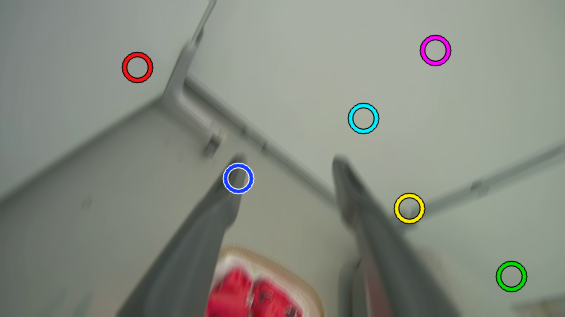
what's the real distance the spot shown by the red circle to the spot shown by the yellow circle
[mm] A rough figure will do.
941mm.

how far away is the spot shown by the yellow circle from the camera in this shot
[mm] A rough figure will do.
817mm.

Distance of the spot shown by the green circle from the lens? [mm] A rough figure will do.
924mm.

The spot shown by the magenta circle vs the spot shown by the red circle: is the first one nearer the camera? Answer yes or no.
No.

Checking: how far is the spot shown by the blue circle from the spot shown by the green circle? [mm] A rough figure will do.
1475mm.

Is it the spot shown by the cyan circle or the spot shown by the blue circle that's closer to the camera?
The spot shown by the blue circle.

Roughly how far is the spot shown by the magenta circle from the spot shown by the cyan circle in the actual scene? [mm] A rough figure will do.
232mm.

